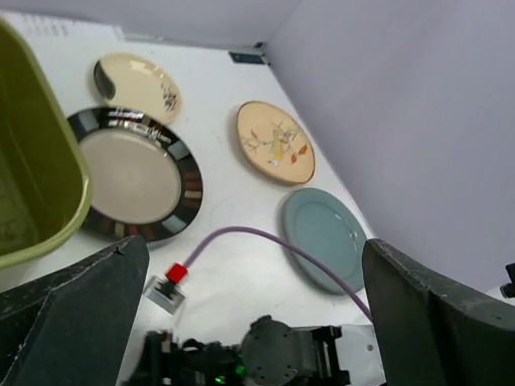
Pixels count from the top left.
camera to the plastic bin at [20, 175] distance pls
Use a full sentence.

From the viewpoint of this photo, the plastic bin is 17.6 inches away.

In order to align with the plastic bin, should the arm translate left or right? Use a full sentence.

In the photo, the plastic bin is found to the left of the gripper.

